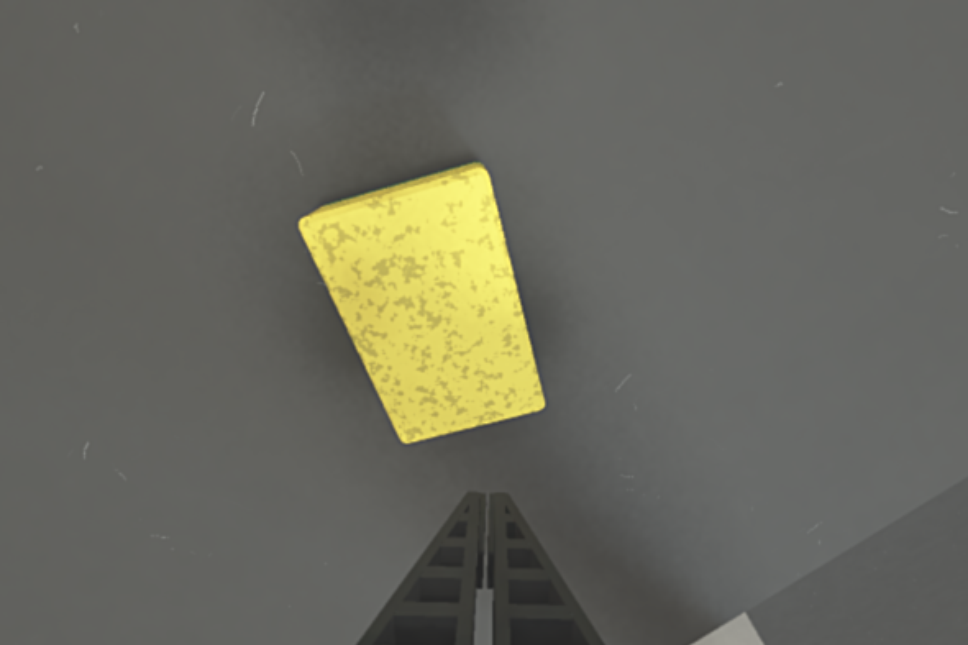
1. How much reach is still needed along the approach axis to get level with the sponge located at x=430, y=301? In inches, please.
approx. 1.8 inches
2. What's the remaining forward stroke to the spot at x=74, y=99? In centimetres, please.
approx. 6.0 centimetres
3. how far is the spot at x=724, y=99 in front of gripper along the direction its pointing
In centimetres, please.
approx. 7.7 centimetres
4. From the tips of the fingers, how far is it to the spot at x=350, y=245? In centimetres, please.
approx. 10.3 centimetres
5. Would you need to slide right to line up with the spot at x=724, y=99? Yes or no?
yes
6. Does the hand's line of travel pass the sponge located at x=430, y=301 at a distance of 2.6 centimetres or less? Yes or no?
no
